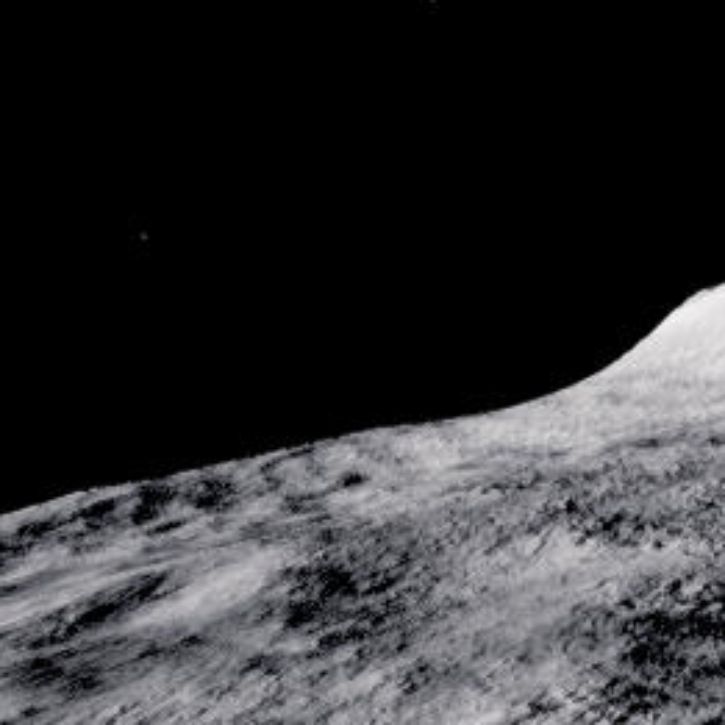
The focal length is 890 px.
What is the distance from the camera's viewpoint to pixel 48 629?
66311mm

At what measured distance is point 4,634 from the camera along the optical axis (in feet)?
220

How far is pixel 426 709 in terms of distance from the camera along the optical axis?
22565 millimetres

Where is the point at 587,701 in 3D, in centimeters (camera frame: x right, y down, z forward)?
(514, 783, 1887)

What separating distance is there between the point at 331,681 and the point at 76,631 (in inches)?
1556

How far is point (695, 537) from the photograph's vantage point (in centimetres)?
4563

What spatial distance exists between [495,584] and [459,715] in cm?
2593

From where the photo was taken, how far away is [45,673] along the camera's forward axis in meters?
45.9

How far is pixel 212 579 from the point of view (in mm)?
70306

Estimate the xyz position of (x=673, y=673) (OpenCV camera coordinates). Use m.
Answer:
(7.81, 7.84, 20.46)

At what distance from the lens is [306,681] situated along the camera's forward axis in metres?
30.9

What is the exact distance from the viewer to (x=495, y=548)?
57873 millimetres

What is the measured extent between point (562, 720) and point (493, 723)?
2.08 meters

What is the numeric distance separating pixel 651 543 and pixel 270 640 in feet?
70.3

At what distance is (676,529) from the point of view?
1958 inches

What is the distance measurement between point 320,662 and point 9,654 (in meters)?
32.4

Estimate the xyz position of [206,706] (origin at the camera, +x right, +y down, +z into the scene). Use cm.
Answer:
(-546, 1223, 3047)
